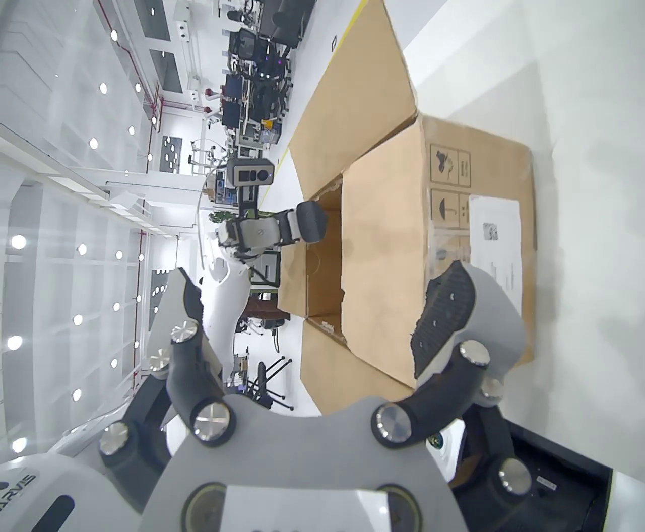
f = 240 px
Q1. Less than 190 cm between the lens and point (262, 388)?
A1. No

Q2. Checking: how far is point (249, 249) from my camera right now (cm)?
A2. 33.7 cm

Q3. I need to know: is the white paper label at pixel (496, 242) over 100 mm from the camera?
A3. Yes

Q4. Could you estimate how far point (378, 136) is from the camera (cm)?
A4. 25.1 cm

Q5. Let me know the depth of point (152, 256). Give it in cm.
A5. 633.2 cm

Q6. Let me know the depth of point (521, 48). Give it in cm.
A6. 25.1 cm

